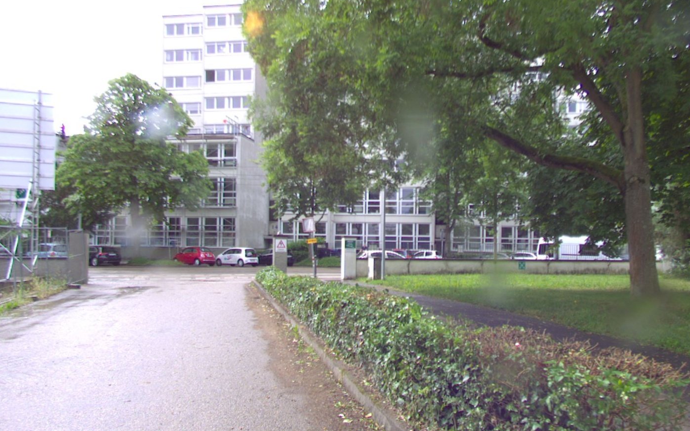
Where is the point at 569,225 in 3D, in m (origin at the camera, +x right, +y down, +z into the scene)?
(6.56, 0.29, 14.07)

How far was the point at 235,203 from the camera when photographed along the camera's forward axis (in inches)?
1858

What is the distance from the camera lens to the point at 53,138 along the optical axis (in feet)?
61.3

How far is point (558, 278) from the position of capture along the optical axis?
21.4 meters

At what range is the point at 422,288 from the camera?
14696 mm

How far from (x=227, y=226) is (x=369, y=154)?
137 feet

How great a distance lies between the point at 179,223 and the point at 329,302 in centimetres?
4463

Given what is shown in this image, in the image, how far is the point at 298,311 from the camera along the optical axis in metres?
8.80

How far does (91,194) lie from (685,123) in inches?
1496

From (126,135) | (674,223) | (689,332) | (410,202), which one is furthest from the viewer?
(410,202)

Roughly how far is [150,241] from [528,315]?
44044mm

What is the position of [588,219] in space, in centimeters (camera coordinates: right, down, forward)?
(657, 11, 1299)

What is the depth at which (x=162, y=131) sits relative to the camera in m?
36.5

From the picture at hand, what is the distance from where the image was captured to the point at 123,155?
3570 cm

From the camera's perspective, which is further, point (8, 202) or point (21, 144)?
point (8, 202)

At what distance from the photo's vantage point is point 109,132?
35.0 m

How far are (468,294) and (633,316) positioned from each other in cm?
471

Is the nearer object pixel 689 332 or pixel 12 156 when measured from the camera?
pixel 689 332

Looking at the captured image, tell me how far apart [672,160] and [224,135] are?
134 ft

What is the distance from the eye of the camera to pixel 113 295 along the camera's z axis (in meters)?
15.2

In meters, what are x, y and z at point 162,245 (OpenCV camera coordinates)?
(-18.05, 2.89, 49.93)

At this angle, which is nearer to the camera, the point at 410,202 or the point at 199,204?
the point at 199,204

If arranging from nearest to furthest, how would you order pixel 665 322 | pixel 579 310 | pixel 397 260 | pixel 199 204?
pixel 665 322
pixel 579 310
pixel 397 260
pixel 199 204
